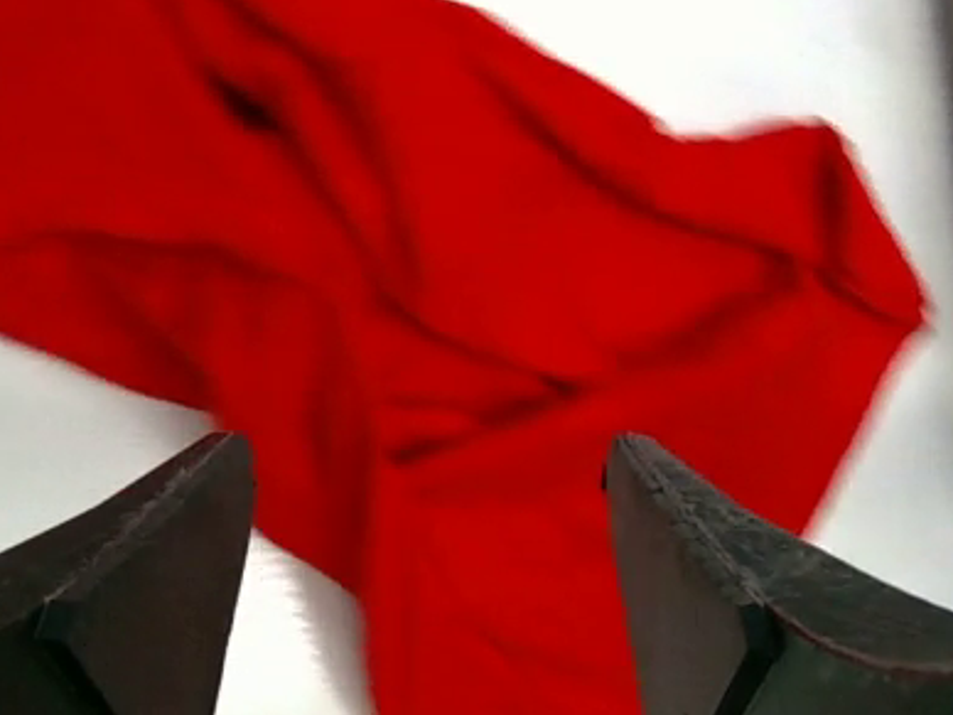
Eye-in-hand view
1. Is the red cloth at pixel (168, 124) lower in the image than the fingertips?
no
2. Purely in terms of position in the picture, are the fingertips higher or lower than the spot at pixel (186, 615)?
higher
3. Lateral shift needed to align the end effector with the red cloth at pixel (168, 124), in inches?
left: 3 inches
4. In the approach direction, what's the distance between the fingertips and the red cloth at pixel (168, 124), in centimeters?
approx. 15 centimeters
